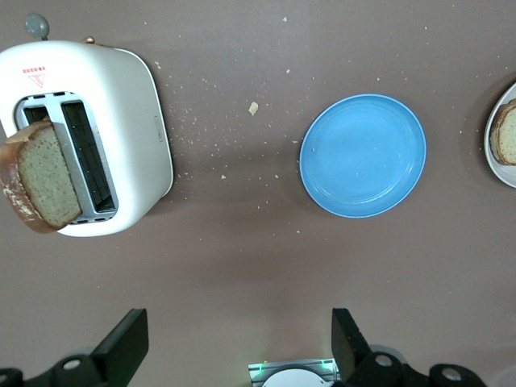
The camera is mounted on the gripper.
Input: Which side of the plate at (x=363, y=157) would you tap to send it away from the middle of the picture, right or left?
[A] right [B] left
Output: B
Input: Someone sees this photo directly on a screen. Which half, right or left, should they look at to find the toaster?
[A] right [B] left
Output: B
